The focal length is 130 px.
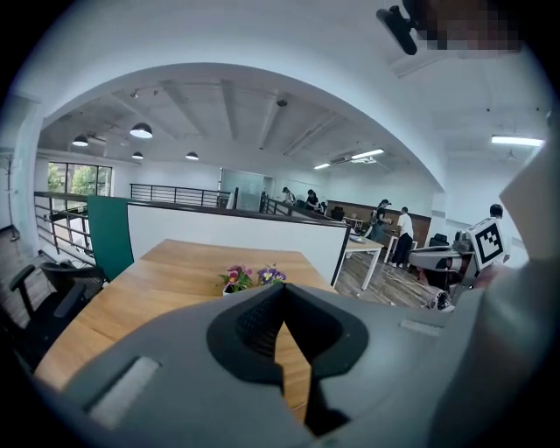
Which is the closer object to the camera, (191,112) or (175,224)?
(175,224)

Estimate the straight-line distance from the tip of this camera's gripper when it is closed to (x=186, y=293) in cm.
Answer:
49.8

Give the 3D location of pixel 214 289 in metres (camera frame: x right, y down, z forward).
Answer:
(-0.264, 0.272, 0.453)

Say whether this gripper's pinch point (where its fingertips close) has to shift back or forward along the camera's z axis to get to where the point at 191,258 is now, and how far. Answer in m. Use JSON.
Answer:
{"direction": "forward", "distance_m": 0.496}

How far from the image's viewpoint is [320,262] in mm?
1103

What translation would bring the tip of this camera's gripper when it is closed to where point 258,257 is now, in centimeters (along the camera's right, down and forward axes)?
(-15.4, 18.1, 69.1)

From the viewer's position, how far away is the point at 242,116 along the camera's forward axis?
330.2 cm

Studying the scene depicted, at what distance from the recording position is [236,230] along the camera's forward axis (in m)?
0.85

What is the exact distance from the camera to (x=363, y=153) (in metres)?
3.26

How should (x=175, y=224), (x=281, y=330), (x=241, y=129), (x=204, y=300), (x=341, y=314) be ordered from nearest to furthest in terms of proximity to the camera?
1. (x=341, y=314)
2. (x=281, y=330)
3. (x=204, y=300)
4. (x=175, y=224)
5. (x=241, y=129)

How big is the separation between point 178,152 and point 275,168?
4152mm

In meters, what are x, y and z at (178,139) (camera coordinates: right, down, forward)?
(-4.218, -3.318, 4.085)

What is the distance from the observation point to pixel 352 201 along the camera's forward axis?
4872mm

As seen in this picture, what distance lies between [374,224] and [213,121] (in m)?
5.87

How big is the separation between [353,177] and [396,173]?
1.74 metres

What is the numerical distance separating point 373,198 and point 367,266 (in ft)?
9.13

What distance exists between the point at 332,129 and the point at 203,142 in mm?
4851

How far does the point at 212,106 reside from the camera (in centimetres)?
270.0

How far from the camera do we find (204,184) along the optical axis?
492.9 centimetres

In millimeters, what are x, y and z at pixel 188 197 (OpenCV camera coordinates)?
(-3897, -962, 4807)

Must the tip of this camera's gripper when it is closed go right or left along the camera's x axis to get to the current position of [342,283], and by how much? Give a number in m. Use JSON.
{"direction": "right", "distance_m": 0.934}

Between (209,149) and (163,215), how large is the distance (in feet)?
17.53

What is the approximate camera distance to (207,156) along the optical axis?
468.2cm

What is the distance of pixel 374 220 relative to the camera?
3.14 meters

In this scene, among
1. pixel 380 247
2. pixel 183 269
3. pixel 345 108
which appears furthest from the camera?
pixel 380 247

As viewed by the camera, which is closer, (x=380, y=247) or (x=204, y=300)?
(x=204, y=300)

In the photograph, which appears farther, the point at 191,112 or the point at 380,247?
the point at 191,112
